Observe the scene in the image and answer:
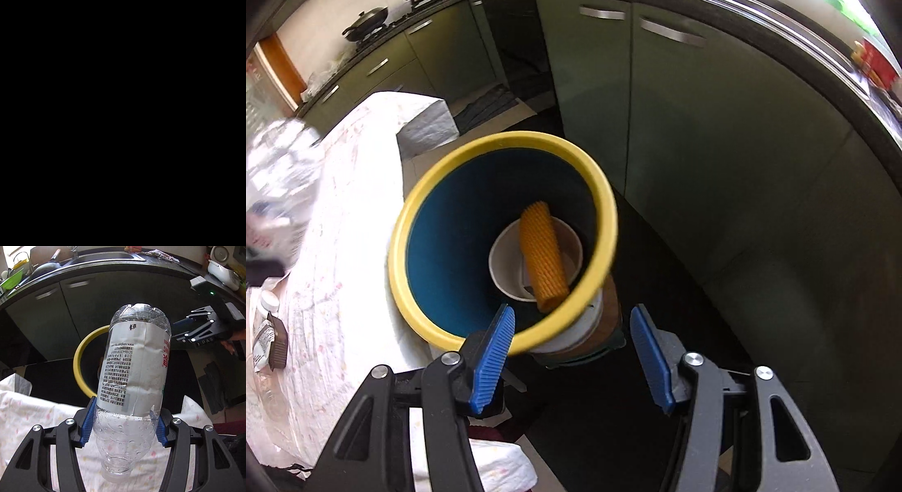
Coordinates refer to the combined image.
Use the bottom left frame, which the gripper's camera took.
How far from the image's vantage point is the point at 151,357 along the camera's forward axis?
3.10 inches

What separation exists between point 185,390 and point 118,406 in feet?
3.275

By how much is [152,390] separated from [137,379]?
0.013 metres

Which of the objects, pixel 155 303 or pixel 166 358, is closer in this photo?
pixel 166 358

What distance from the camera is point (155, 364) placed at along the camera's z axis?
0.080 meters

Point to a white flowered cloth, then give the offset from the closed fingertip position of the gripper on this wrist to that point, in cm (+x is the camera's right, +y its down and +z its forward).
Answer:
(27, 416), offset (-19.4, 6.0, 3.5)

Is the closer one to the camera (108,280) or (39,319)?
(108,280)

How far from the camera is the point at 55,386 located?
2.817ft

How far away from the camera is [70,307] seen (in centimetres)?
49.5

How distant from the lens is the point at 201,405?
2.754 feet

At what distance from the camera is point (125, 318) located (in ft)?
0.284

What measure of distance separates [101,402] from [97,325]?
654 millimetres

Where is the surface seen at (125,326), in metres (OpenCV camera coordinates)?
(0.002, -0.032, 0.084)

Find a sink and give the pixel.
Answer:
[103,257]

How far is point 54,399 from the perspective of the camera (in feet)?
2.666

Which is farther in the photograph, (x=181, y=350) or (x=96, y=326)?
(x=181, y=350)

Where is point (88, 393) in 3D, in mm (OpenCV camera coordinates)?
(-76, 52, 240)

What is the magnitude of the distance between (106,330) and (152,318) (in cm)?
26.2

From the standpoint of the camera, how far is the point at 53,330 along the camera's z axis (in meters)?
0.615
